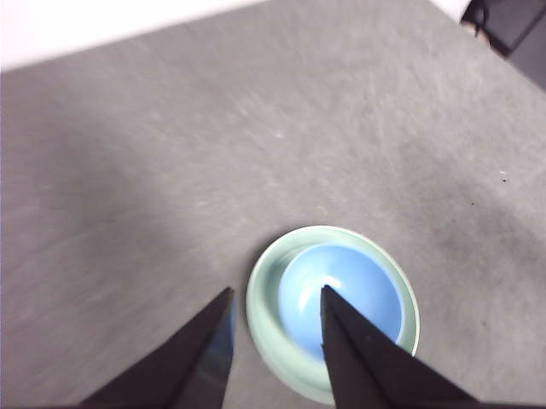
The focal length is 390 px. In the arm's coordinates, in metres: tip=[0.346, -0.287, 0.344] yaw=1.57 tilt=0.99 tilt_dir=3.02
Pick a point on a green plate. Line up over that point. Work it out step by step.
Green plate: at (296, 368)
Spot straight below the gripper: below the picture
Error right in the picture: about 0.070 m
Error up in the picture: about 0.050 m
Picture right, in the arm's axes = (cos(yaw), sin(yaw)) = (cos(1.57), sin(1.57)) = (0.001, 1.000)
Picture up, in the arm's axes = (-sin(yaw), cos(yaw)) = (-1.000, 0.001)
Move = error right * picture right + error up * picture up = 0.070 * (0.001, 1.000) + 0.050 * (-1.000, 0.001) = (-0.050, 0.070) m
Goal = tip + move = (0.346, -0.287) + (-0.050, 0.070) = (0.296, -0.217) m
Distance to move = sqrt((-0.050)^2 + 0.070^2) = 0.086 m
Lined up before the move (within 0.02 m)? 0.086 >= 0.02, so no
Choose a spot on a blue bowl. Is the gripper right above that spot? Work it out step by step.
Blue bowl: at (339, 266)
Spot straight below the gripper: below the picture
Error right in the picture: about 0.120 m
Error up in the picture: about 0.159 m
Picture right, in the arm's axes = (cos(yaw), sin(yaw)) = (cos(1.57), sin(1.57)) = (0.001, 1.000)
Picture up, in the arm's axes = (-sin(yaw), cos(yaw)) = (-1.000, 0.001)
Move = error right * picture right + error up * picture up = 0.120 * (0.001, 1.000) + 0.159 * (-1.000, 0.001) = (-0.159, 0.120) m
Goal = tip + move = (0.346, -0.287) + (-0.159, 0.120) = (0.187, -0.167) m
Distance to move = sqrt((-0.159)^2 + 0.120^2) = 0.199 m
Lined up (within 0.02 m)? 0.199 >= 0.02, so no
